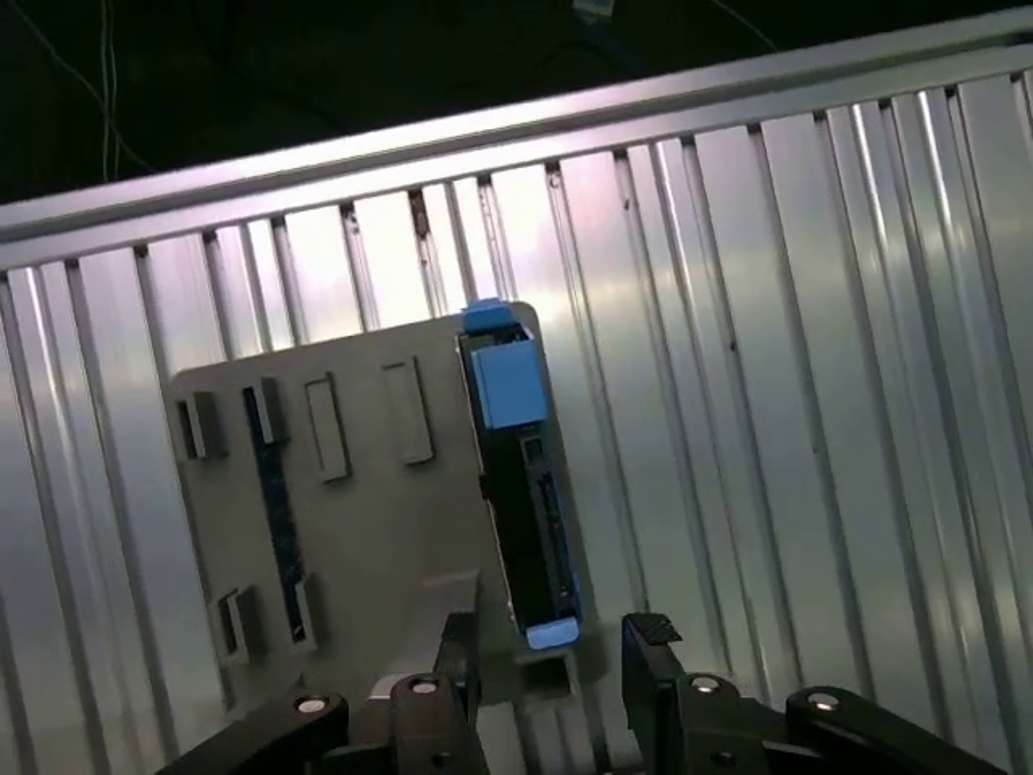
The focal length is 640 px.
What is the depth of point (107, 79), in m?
1.185
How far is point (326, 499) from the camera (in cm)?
35.6
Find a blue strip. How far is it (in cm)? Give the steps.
Position in the image: (557, 633)
Endpoints: (529, 640), (579, 628)
Size in the image = √((579 - 529)² + (640 - 628)²) = 51 px
Physical size ≈ 1.6 cm
Depth = focal length · physical size / size in the image = 640 · 1.6 / 51 = 20.1 cm
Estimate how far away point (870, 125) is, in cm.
37.3
